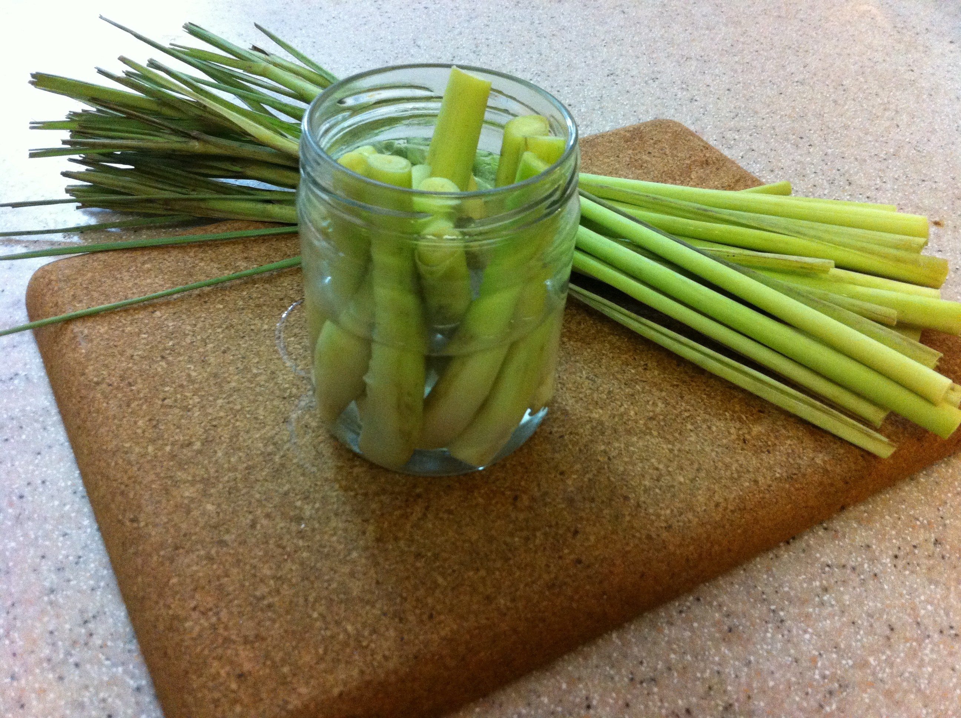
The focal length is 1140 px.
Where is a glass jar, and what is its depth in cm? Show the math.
Location: (432, 278)
Opposite edges: (418, 67), (444, 474)
Apparent size = sqrt((444 - 418)^2 + (474 - 67)^2) = 408 px
Real size: about 10.6 cm
Depth = focal length * real size / apparent size = 1140 * 10.6 / 408 = 29.6 cm
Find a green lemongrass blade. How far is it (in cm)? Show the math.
Location: (773, 302)
Opposite edges: (580, 204), (944, 391)
Apparent size = sqrt((944 - 580)^2 + (391 - 204)^2) = 409 px
Real size: about 12.7 cm
Depth = focal length * real size / apparent size = 1140 * 12.7 / 409 = 35.4 cm
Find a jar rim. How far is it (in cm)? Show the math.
Location: (466, 68)
Opposite edges: (303, 120), (578, 140)
Apparent size = sqrt((578 - 303)^2 + (140 - 120)^2) = 276 px
Real size: about 7.0 cm
Depth = focal length * real size / apparent size = 1140 * 7.0 / 276 = 28.9 cm
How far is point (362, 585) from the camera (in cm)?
30.4
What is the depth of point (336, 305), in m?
0.298
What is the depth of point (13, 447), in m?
0.354
